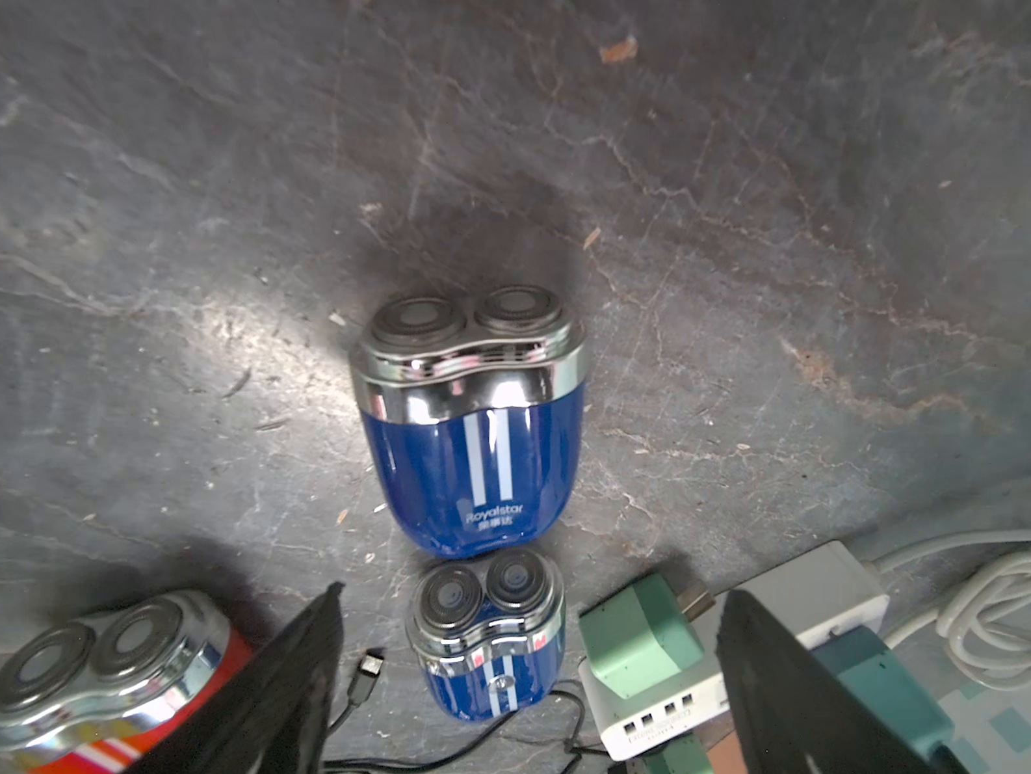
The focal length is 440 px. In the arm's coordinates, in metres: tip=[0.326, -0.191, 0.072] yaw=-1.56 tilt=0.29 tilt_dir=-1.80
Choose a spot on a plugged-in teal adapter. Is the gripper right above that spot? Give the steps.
Plugged-in teal adapter: pixel (642, 643)
Spot straight below the gripper: (502, 534)
Error right in the picture ≈ 0.060 m
Error up in the picture ≈ -0.096 m
Picture right, in the arm's axes = (cos(yaw), sin(yaw)) = (cos(-1.56), sin(-1.56)) = (0.011, -1.000)
Picture up, in the arm's axes = (-sin(yaw), cos(yaw)) = (1.000, 0.011)
Move = error right × picture right + error up × picture up = 0.060 × (0.011, -1.000) + (-0.096) × (1.000, 0.011) = (-0.095, -0.061) m
Goal = tip + move = (0.326, -0.191) + (-0.095, -0.061) = (0.231, -0.252) m
Distance to move = √((-0.095)² + (-0.061)²) = 0.113 m
Lined up (within 0.02 m)? 0.113 ≥ 0.02, so no
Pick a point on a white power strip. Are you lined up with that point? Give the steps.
White power strip: pixel (820, 592)
Spot straight below the gripper: (502, 534)
Error right in the picture ≈ 0.165 m
Error up in the picture ≈ -0.110 m
Picture right, in the arm's axes = (cos(yaw), sin(yaw)) = (cos(-1.56), sin(-1.56)) = (0.011, -1.000)
Picture up, in the arm's axes = (-sin(yaw), cos(yaw)) = (1.000, 0.011)
Move = error right × picture right + error up × picture up = 0.165 × (0.011, -1.000) + (-0.110) × (1.000, 0.011) = (-0.108, -0.166) m
Goal = tip + move = (0.326, -0.191) + (-0.108, -0.166) = (0.218, -0.357) m
Distance to move = √((-0.108)² + (-0.166)²) = 0.198 m
Lined up (within 0.02 m)? 0.198 ≥ 0.02, so no
